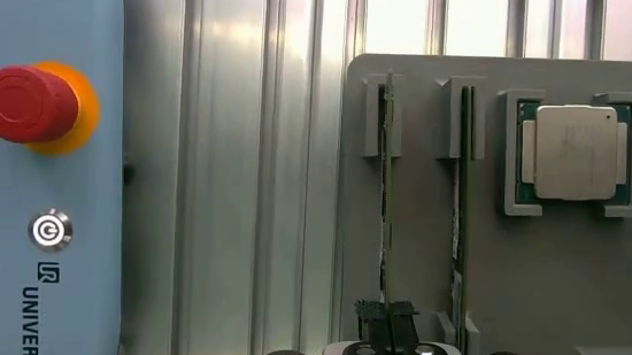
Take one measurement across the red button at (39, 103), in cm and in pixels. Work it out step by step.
True size ~ 2.6 cm
Endpoints: (39, 70), (39, 140)
Apparent size = 140 - 70 = 70 px
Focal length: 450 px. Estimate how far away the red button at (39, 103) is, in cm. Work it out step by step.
Distance = focal length * true size / apparent size = 450 * 2.6 / 70 = 16.7 cm
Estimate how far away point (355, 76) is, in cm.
21.8
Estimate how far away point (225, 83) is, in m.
0.222
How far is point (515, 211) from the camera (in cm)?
20.7
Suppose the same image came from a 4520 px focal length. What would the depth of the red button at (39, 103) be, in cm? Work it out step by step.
Distance = focal length * true size / apparent size = 4520 * 2.6 / 70 = 167.9 cm
